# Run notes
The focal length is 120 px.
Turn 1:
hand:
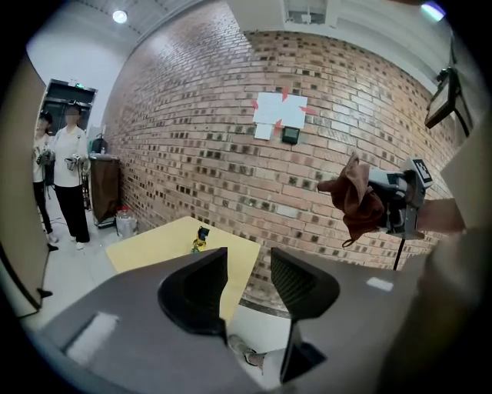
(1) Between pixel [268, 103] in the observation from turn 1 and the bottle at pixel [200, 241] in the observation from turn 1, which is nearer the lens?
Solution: bottle at pixel [200, 241] in the observation from turn 1
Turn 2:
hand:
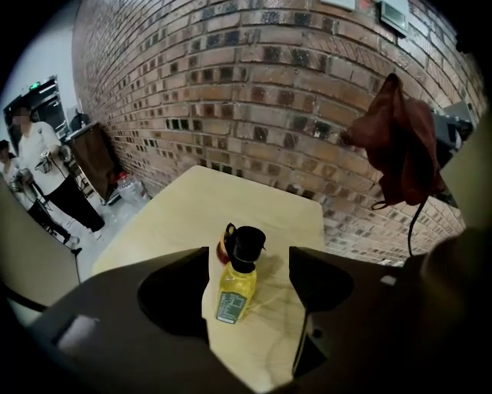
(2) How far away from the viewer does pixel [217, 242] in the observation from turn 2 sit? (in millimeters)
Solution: 293
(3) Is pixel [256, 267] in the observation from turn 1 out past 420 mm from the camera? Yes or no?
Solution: yes
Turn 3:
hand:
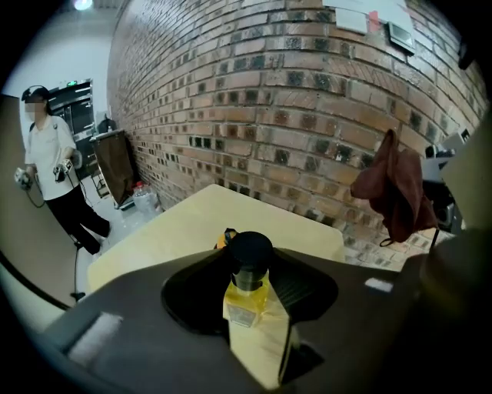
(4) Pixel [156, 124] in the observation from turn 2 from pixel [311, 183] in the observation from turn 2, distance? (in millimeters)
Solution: 791
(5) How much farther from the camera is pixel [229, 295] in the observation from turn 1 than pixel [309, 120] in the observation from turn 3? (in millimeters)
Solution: 67
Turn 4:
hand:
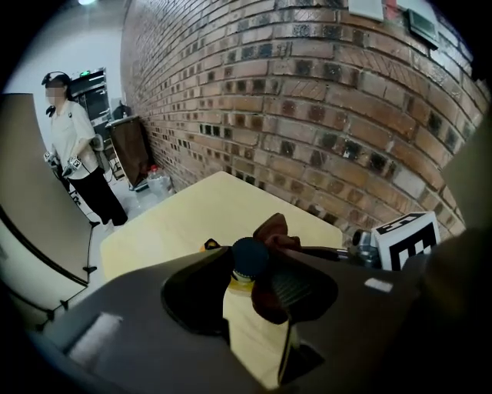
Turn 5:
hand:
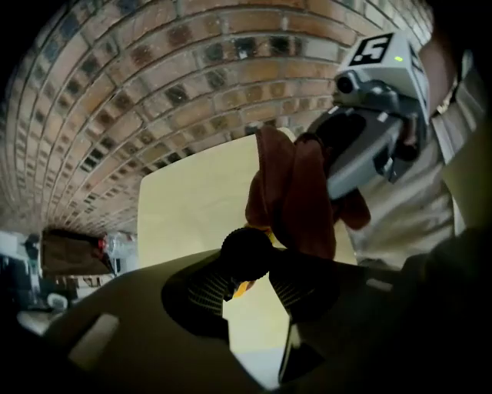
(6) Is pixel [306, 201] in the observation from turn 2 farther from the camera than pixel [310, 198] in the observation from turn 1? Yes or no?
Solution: no
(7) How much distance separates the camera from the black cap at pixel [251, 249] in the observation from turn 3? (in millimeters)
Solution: 87
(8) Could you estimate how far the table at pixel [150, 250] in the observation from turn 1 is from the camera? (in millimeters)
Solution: 425
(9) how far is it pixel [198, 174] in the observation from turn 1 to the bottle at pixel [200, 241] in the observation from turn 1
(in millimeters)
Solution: 525
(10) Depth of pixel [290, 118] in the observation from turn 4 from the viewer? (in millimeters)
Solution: 295
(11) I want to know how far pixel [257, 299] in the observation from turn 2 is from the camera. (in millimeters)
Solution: 201
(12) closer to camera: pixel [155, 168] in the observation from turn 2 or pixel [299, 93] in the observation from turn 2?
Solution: pixel [299, 93] in the observation from turn 2
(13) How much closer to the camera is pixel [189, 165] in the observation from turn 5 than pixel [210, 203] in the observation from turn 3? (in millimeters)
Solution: 84
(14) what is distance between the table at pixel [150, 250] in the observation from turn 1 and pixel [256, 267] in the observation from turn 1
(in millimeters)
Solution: 683
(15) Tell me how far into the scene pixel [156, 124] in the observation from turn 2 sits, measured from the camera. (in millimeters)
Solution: 465
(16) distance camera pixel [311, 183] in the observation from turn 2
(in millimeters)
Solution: 402
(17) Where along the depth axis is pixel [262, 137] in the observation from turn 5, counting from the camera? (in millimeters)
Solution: 78
